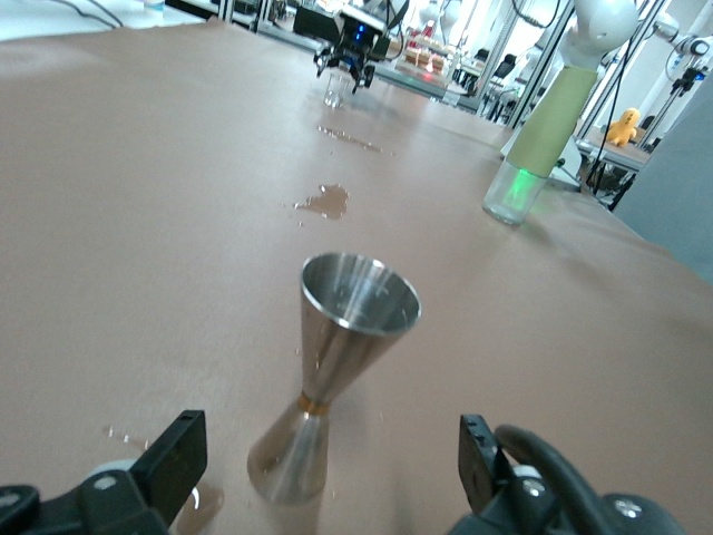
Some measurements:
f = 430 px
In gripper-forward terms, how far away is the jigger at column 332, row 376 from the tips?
8 mm
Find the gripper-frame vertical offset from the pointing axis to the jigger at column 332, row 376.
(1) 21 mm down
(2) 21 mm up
(2)
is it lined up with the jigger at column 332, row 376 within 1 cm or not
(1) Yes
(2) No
(2)
